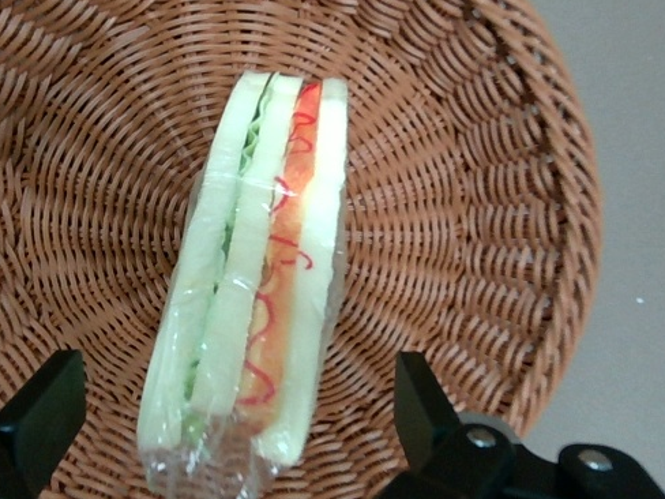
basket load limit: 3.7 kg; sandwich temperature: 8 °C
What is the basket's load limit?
The basket's load limit is 3.7 kg.
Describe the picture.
A plastic-wrapped sandwich lies in a round, brown wicker basket on a grey surface, with two black gripper fingers at the bottom of the view.
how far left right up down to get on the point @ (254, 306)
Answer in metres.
0.003 to the right and 0.017 up
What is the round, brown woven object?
It is a wicker basket.
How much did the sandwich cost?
I can't tell from the photo.
